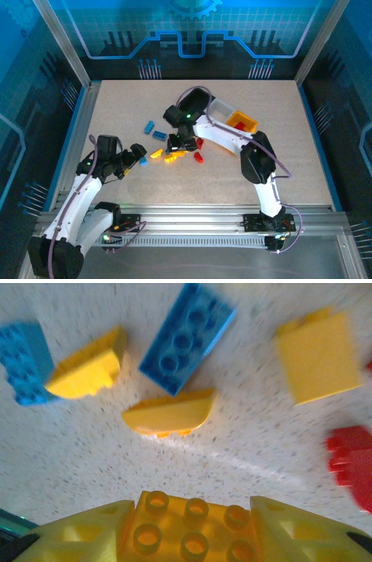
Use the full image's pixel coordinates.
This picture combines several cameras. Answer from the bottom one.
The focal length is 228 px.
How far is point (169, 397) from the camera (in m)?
0.167
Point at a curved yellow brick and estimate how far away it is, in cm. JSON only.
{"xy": [168, 413], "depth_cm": 14.6}
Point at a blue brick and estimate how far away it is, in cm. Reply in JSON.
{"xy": [186, 338], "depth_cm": 13.7}
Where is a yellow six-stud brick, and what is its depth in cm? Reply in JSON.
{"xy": [186, 515], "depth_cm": 8.6}
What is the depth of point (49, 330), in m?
0.184
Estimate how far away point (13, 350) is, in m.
0.176
